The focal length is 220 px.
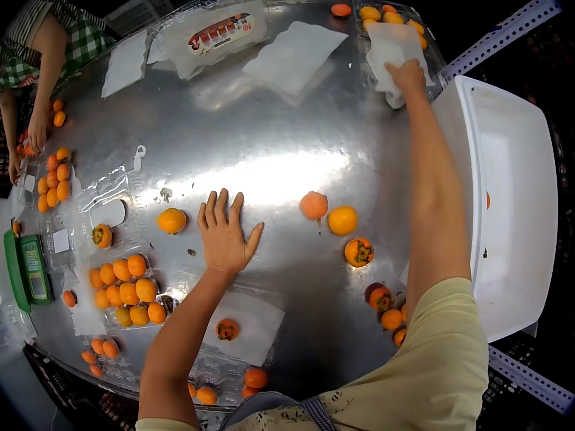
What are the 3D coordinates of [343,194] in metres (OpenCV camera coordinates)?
(0.106, -0.040, 0.410)

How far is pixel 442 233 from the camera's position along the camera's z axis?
20.8 cm

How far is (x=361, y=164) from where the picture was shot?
0.41m

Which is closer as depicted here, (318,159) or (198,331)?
(198,331)

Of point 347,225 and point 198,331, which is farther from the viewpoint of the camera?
point 347,225

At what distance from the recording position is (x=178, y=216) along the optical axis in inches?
14.71

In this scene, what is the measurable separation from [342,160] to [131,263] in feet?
1.54

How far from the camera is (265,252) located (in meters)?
0.41

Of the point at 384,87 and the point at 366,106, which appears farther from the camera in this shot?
the point at 366,106

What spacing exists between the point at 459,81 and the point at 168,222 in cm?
56.5

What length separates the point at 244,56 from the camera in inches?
16.07

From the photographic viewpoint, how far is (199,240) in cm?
40.1

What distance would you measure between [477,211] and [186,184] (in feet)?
1.66

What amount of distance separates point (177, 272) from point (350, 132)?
44.9 centimetres

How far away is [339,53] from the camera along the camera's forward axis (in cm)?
40.0

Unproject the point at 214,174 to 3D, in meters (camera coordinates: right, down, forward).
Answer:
(-0.140, -0.077, 0.403)

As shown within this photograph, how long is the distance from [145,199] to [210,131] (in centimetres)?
20.0

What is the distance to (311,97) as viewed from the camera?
1.306ft

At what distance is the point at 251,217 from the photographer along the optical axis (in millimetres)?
408

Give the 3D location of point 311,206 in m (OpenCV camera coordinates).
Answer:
(0.040, -0.015, 0.373)

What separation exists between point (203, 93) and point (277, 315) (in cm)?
47.9
